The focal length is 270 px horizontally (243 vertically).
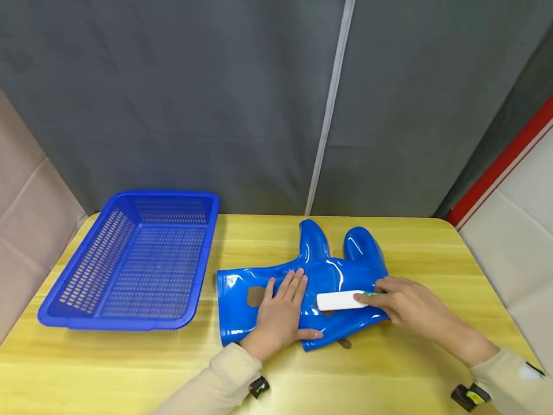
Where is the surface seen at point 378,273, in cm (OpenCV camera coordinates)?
(20.9, 15.0, 55.9)

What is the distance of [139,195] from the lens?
0.65 meters

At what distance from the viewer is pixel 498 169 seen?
62.4cm

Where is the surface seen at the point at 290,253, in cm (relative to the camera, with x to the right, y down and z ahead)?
(3.4, 12.5, 65.3)

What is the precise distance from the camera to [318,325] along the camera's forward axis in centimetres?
51.0

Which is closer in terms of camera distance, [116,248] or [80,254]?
[80,254]

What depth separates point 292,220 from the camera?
0.73 m

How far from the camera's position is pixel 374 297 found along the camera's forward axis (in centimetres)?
44.9

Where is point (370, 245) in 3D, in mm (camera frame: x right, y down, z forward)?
(213, 97, 619)

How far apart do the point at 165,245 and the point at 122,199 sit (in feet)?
0.53

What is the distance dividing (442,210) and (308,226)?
427 millimetres

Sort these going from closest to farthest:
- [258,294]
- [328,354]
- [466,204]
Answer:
1. [328,354]
2. [258,294]
3. [466,204]

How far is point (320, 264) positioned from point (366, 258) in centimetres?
10.3

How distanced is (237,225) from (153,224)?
0.730 ft

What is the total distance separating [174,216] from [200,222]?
68 mm

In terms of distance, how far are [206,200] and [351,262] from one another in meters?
0.37

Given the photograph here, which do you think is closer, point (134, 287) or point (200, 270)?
point (200, 270)

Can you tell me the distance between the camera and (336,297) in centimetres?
49.8

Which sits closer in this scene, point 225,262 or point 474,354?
point 474,354

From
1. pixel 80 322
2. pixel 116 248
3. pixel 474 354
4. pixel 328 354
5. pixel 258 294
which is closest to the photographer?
pixel 474 354

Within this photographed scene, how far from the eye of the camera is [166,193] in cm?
65.6

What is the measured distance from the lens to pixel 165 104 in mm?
497

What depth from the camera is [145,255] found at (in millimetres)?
637
